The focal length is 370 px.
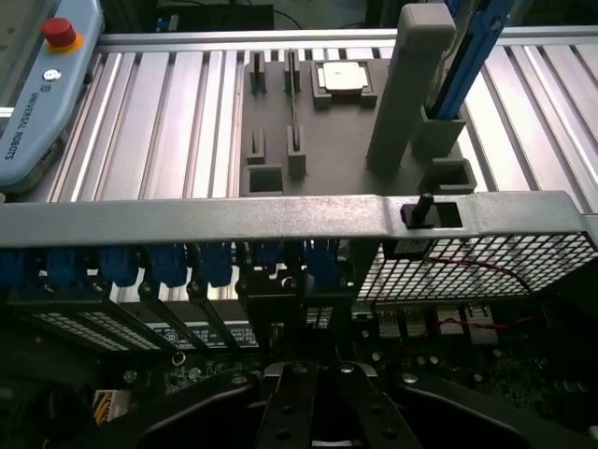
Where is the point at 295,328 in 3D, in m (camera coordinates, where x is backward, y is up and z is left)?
(-0.190, -0.052, 0.001)

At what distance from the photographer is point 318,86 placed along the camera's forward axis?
37.9 cm

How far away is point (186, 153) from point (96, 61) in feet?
0.609

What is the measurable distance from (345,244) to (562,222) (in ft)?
0.250

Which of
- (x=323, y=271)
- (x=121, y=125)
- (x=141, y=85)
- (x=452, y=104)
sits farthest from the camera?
(x=141, y=85)

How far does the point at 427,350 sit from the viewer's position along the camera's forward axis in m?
0.243

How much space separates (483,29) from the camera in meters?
0.251

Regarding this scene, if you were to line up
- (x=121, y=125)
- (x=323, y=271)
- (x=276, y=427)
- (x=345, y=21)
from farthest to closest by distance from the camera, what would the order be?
1. (x=345, y=21)
2. (x=121, y=125)
3. (x=323, y=271)
4. (x=276, y=427)

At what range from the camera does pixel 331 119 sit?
1.225 ft

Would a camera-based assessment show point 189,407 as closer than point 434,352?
Yes

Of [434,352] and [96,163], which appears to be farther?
[96,163]

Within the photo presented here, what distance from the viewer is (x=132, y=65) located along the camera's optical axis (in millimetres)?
425

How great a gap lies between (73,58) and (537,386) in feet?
1.622

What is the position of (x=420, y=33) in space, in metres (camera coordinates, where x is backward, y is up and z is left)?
(-0.219, 0.117, -0.073)

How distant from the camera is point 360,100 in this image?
1.251ft

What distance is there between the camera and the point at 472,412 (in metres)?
0.085

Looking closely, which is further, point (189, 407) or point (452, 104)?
point (452, 104)

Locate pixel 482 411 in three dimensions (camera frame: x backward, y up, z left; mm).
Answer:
(-84, -42, -43)

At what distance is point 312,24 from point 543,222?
1419 mm

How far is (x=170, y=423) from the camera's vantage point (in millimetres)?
81

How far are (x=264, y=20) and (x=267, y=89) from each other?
978mm

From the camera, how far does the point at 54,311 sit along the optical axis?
0.519ft

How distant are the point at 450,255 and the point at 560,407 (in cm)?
15.5
